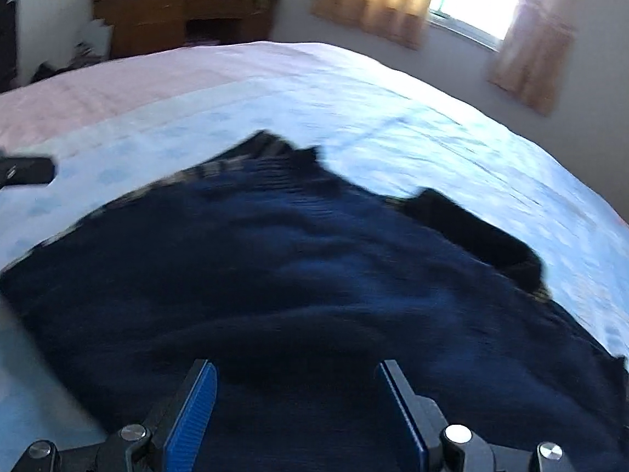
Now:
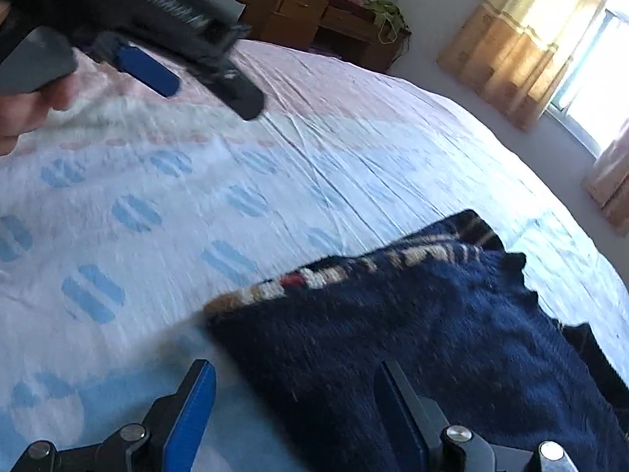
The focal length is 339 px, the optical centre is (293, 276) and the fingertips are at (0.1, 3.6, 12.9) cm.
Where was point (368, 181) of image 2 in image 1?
[166, 146]
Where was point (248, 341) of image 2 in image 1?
[28, 302]
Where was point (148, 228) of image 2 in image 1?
out of view
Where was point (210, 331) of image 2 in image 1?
[5, 297]
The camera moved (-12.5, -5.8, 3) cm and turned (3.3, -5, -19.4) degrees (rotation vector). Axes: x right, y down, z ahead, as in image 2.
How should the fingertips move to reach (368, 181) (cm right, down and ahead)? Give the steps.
Same point in image 1: (166, 146)
Lens distortion: too large to triangulate
Depth by eye ≈ 29.3 cm
Right of the camera ≈ 6.8 cm
Down from the camera ≈ -8.6 cm
From the fingertips = (right, down, depth) - fingertips = (6.8, -8.6, 29.3) - (0.1, 3.6, 12.9) = (6.7, -12.2, 16.4) cm
Is that point where the fingertips would close? no
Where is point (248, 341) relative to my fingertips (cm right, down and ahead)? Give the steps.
Same point in image 1: (28, 302)
Lens distortion: too large to triangulate
Depth by eye ≈ 13.1 cm
Right of the camera = (x - centre x) × depth / focal length = (248 - 293) × 13.1 / 339 = -1.7 cm
Down from the camera = (y - centre y) × depth / focal length = (341 - 276) × 13.1 / 339 = 2.5 cm
From the fingertips = (right, down, depth) - fingertips = (-1.7, 2.5, 13.1) - (0.1, 3.6, 12.9) = (-1.8, -1.1, 0.2) cm
Is that point where the fingertips would close? yes
